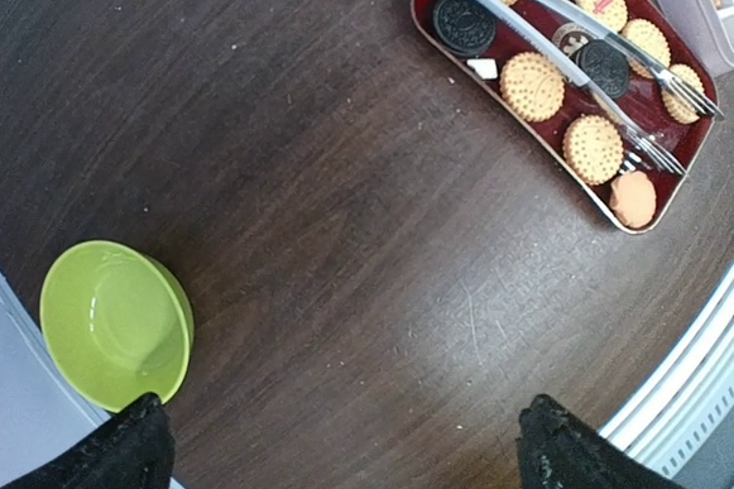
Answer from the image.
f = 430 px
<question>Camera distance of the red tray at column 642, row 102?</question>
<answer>0.265 metres</answer>
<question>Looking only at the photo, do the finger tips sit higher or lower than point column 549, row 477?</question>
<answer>higher</answer>
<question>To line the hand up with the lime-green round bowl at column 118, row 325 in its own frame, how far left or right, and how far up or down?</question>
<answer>0.161 metres left; 0.101 metres down</answer>
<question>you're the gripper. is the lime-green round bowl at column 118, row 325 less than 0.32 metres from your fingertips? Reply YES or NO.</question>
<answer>YES</answer>
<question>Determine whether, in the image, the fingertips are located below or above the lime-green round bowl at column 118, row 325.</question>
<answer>below</answer>
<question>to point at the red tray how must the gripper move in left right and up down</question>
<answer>0.229 metres right; 0.049 metres up</answer>
